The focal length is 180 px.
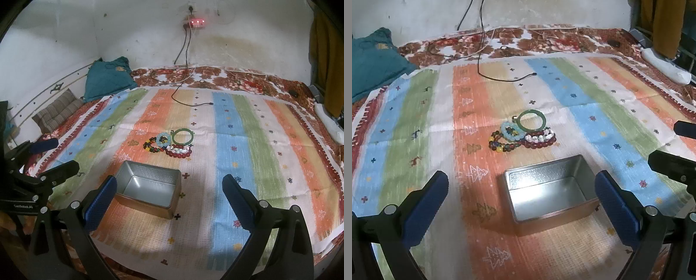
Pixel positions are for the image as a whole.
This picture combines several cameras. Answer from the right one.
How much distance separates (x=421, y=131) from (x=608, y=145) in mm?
474

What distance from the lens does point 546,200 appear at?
308 millimetres

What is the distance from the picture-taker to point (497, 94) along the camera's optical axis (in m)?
0.550

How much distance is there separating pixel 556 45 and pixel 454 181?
0.898m

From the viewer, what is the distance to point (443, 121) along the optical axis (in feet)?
1.465

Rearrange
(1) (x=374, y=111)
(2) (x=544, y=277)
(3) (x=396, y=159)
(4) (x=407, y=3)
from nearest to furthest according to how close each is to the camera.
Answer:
(2) (x=544, y=277)
(3) (x=396, y=159)
(1) (x=374, y=111)
(4) (x=407, y=3)

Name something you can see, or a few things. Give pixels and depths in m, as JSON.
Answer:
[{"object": "empty tin", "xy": [549, 195], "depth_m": 0.316}, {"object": "striped cloth", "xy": [592, 94], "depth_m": 0.579}]

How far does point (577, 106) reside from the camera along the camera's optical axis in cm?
51.1

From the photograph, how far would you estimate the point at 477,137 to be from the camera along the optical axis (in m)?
0.416

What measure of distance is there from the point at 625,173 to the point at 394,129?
603mm

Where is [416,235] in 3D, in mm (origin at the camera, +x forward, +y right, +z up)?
(68, -52, -48)

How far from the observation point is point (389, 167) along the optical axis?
33.0 cm

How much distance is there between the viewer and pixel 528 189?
32.0cm

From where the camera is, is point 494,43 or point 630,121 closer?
point 630,121

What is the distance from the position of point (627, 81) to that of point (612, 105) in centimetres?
26.4

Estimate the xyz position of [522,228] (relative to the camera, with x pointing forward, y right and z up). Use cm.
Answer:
(23.8, -0.2, -12.9)

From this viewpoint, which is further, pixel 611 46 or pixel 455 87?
pixel 611 46

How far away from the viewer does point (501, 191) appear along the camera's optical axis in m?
0.321
